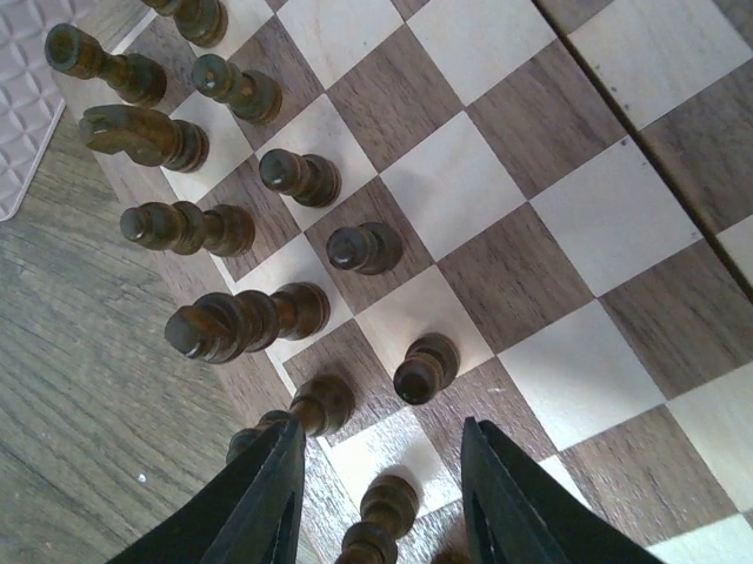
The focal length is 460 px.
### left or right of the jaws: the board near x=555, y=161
Right.

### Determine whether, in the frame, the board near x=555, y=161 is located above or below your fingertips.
Above.

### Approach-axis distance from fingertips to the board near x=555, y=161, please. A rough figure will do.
5 cm.

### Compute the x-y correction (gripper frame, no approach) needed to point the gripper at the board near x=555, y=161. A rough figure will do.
4 cm right; 5 cm up.

